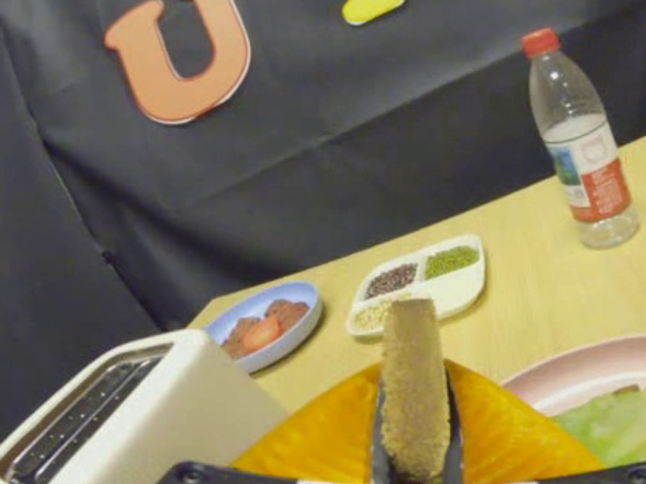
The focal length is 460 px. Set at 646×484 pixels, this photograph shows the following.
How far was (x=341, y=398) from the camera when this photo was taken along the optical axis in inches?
4.93

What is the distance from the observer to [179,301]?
1.00 meters

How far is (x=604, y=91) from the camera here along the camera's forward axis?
623mm

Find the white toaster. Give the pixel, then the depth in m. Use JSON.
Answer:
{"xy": [122, 444], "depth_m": 0.162}

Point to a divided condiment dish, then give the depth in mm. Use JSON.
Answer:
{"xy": [420, 280], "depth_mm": 510}

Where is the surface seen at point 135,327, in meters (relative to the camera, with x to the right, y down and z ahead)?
(-0.413, 0.225, 0.918)

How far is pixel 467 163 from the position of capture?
2.438ft

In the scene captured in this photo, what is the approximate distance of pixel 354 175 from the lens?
31.69 inches

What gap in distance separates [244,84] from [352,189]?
0.982ft

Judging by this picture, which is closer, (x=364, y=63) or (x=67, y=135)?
(x=364, y=63)

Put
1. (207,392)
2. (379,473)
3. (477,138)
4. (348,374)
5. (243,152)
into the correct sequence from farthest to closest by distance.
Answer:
(243,152), (477,138), (348,374), (207,392), (379,473)

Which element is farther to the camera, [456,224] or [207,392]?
[456,224]

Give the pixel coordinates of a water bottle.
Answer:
(584, 144)

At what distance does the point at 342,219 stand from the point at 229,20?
18.87 inches

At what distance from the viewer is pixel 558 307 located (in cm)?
35.1

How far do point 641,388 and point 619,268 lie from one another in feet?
0.55

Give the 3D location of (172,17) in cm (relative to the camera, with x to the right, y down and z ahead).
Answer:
(-32.8, -47.8, 77.2)

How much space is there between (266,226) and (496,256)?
50.1 centimetres

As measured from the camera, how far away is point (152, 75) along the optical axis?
0.82 m

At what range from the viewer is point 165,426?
0.603ft
